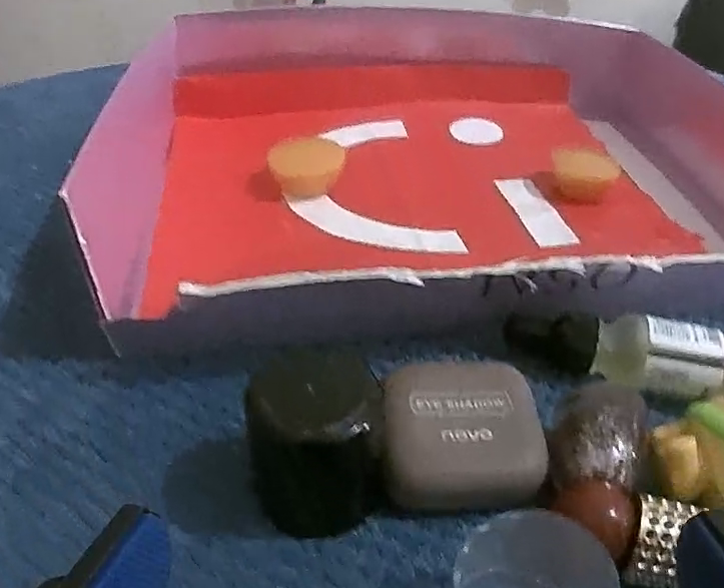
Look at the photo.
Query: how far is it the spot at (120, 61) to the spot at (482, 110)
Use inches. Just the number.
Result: 48.3
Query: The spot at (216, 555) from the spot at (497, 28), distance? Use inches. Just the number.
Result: 13.6
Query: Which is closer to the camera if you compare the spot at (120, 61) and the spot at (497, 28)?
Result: spot at (497, 28)
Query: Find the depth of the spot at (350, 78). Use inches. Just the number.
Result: 14.3
